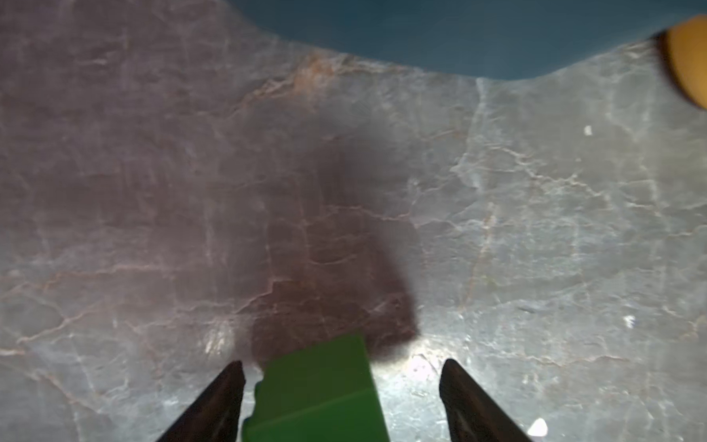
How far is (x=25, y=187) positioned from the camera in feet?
0.29

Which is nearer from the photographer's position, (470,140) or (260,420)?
(260,420)

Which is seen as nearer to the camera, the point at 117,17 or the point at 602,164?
the point at 117,17

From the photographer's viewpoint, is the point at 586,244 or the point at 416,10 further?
the point at 586,244

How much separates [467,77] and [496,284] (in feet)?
0.25

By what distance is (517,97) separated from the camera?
104 millimetres

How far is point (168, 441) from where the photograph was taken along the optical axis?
0.06 m

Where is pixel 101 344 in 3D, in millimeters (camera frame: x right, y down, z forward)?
(-96, 44, 96)

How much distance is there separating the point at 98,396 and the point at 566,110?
0.21 meters

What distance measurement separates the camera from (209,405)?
2.78 inches

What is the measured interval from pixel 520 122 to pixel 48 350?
0.20m

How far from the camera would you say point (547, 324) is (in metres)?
0.12

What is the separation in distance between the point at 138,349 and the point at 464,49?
15.8 cm

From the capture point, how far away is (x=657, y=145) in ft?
0.37

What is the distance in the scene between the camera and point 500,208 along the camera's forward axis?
109mm

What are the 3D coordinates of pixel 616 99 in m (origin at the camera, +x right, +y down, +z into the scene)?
(0.103, -0.044, 0.109)

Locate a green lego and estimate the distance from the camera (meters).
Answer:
[318, 402], 0.075 meters

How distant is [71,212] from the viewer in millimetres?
90
